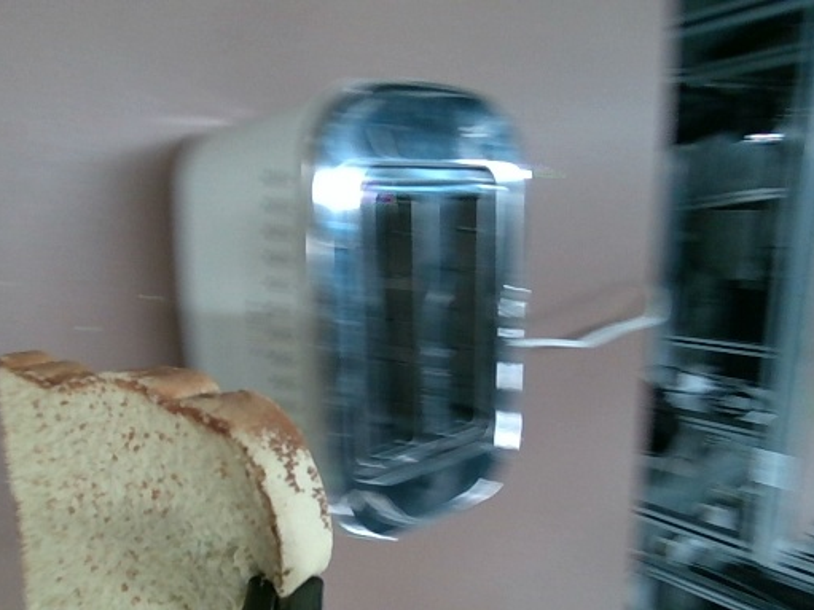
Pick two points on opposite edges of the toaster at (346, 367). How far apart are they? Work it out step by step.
True size: about 22.3 cm
Endpoints: (343, 527), (354, 82)
Size in the image = sqrt((354 - 343)^2 + (527 - 82)^2) = 445 px
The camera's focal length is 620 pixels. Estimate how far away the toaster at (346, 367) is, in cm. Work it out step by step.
Depth = focal length * true size / size in the image = 620 * 22.3 / 445 = 31.1 cm
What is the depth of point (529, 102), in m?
0.613
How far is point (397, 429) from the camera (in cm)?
34.3
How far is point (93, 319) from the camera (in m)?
0.407
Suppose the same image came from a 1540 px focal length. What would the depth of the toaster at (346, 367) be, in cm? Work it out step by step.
Depth = focal length * true size / size in the image = 1540 * 22.3 / 445 = 77.2 cm
